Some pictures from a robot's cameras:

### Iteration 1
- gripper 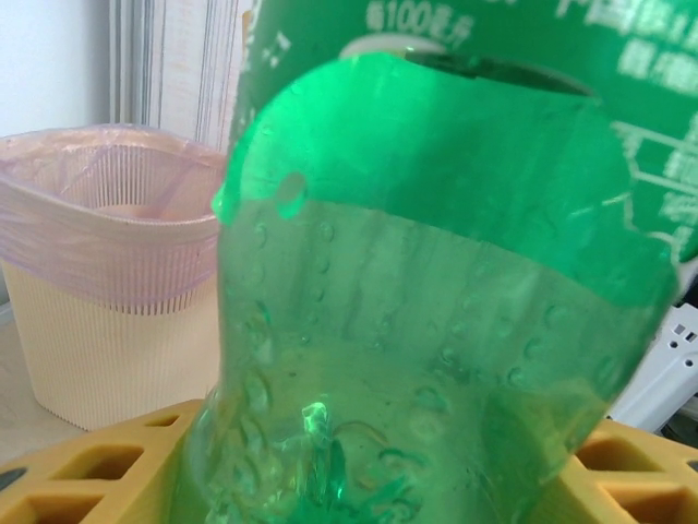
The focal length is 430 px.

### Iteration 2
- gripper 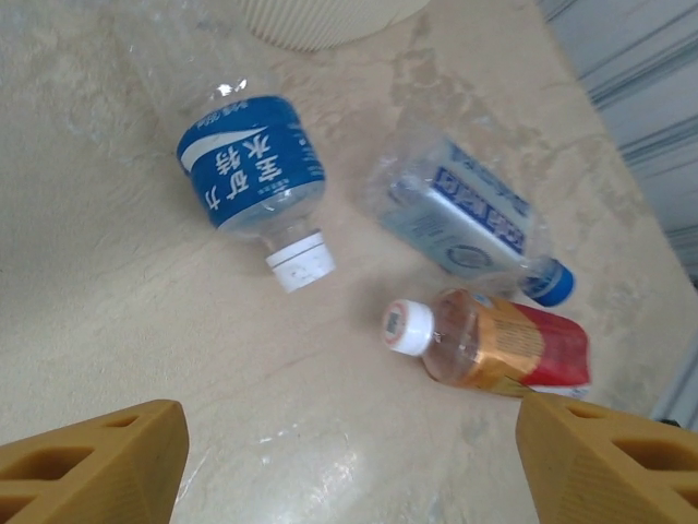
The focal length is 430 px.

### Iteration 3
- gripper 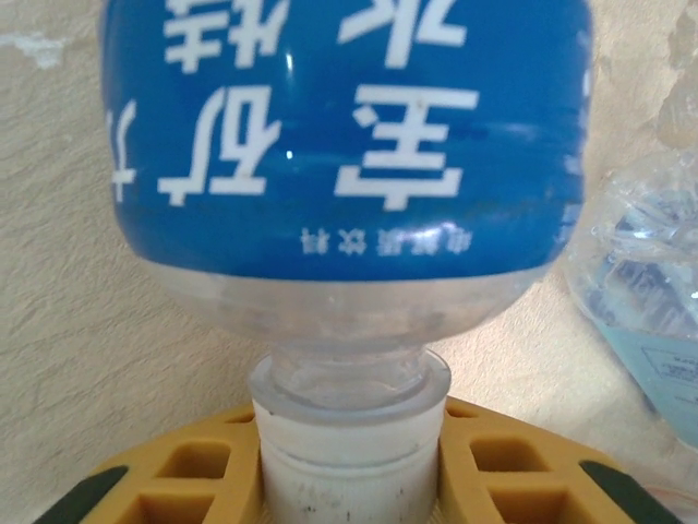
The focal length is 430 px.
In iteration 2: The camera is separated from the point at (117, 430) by 7.7 cm.
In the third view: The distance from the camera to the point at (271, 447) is 6.5 cm.
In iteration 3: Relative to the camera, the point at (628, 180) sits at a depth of 13.3 cm.
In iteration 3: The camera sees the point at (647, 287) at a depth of 11.5 cm.
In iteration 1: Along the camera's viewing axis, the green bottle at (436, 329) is 5.5 cm out.
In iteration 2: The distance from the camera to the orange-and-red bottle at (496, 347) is 23.6 cm.
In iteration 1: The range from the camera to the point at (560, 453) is 5.7 cm.
